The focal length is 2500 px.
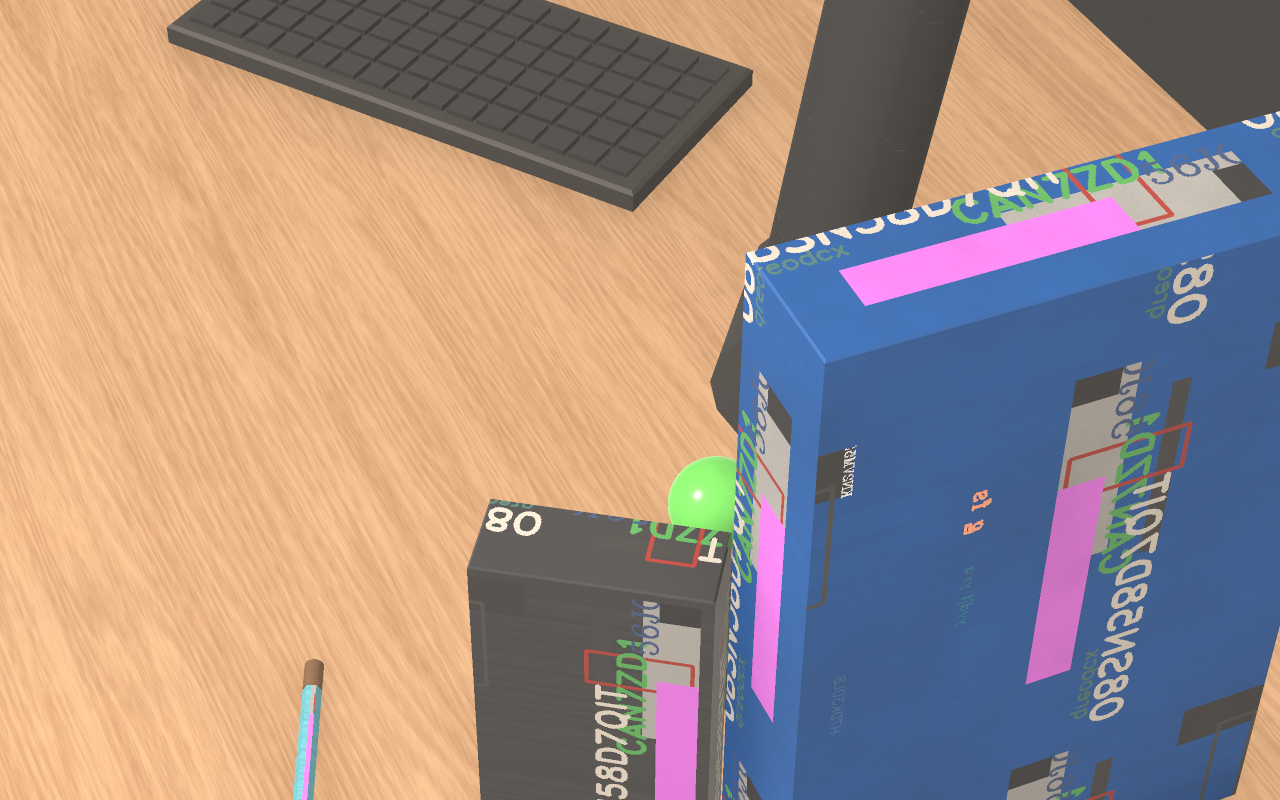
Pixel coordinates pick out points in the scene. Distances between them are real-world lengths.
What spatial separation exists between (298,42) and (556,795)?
57.9 centimetres

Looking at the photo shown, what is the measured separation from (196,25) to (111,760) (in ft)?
1.681

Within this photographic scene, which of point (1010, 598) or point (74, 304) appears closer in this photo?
point (1010, 598)

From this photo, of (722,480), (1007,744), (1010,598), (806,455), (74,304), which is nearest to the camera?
(806,455)

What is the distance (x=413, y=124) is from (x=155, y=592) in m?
0.348

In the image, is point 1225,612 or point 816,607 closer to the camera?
point 816,607

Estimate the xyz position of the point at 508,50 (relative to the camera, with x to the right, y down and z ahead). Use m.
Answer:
(-0.072, -0.192, 1.376)

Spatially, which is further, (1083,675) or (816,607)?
(1083,675)

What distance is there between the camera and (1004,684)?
898mm

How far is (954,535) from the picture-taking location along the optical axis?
83.0cm

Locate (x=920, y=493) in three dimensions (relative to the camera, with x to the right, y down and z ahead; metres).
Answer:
(0.091, 0.030, 0.809)

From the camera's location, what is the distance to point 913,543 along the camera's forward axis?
2.703 ft

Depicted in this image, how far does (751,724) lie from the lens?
0.913m

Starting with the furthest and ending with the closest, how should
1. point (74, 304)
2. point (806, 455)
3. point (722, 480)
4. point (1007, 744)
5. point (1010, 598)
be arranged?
point (74, 304) → point (722, 480) → point (1007, 744) → point (1010, 598) → point (806, 455)

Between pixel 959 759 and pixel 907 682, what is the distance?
0.198 ft

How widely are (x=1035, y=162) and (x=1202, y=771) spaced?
1.418 feet

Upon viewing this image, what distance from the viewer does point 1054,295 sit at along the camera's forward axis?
0.774 meters

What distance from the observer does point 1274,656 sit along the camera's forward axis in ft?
3.512

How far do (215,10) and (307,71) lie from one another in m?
0.078

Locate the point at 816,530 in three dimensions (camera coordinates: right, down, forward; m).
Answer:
(0.056, 0.042, 0.800)

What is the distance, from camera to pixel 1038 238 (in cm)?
79.4

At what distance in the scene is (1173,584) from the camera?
90.0 cm

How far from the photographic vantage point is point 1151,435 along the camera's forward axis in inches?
32.98
